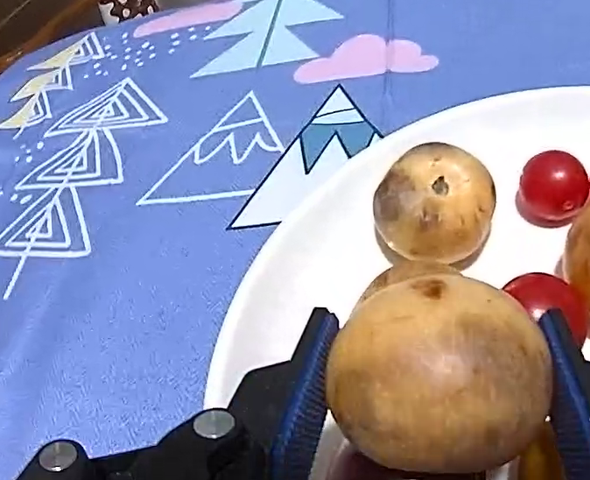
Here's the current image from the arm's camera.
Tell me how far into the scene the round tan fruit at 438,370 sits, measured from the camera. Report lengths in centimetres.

8.6 cm.

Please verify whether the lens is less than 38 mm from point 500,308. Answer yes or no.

No.

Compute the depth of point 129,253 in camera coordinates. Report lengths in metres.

0.250 m.

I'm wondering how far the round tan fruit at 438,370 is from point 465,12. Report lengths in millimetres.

317 mm.

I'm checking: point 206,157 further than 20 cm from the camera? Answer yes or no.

Yes.

